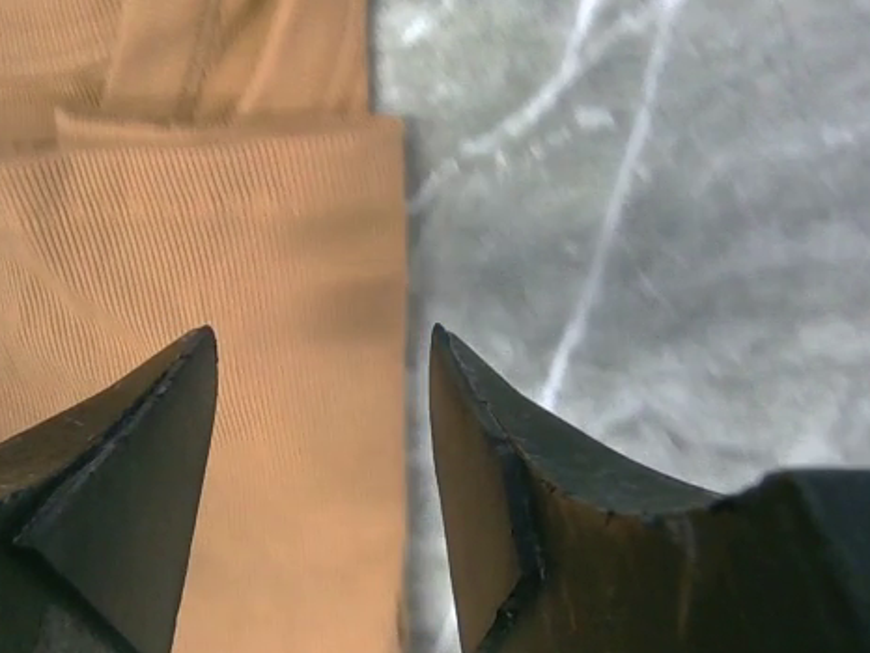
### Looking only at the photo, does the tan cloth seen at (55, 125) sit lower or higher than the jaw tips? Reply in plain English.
In the photo, the tan cloth seen at (55, 125) appears higher than the jaw tips.

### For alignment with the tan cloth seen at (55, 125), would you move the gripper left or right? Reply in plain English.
I'd say left.

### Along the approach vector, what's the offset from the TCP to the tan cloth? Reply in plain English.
The tan cloth is 0.076 metres ahead.

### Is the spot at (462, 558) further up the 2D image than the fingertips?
No.

